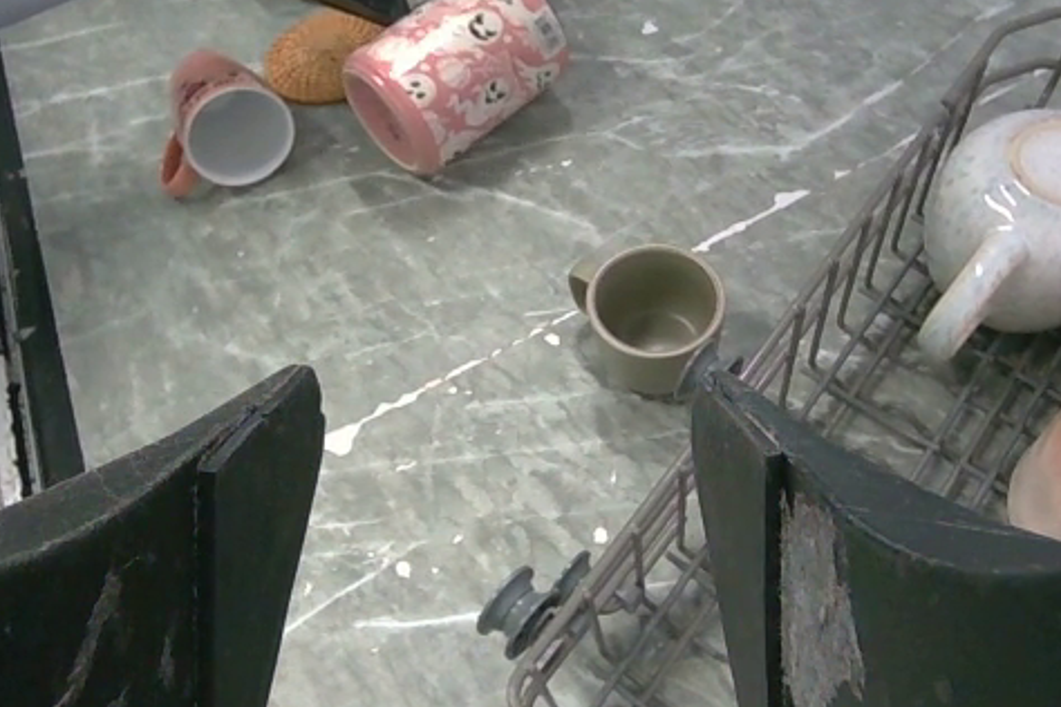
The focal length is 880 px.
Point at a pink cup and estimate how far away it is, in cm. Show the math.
Position in the image: (482, 48)
Opposite edges: (367, 132), (548, 3)
Size in the image = √((548 - 367)² + (132 - 3)²) = 222 px
Real size ≈ 13.7 cm
Depth = focal length · real size / size in the image = 880 · 13.7 / 222 = 54.3 cm
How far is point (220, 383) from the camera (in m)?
0.491
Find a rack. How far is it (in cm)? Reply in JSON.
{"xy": [621, 685], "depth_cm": 37.4}
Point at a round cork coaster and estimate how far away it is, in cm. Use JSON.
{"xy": [307, 54], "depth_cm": 63.7}
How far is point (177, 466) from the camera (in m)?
0.095
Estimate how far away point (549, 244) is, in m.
0.519
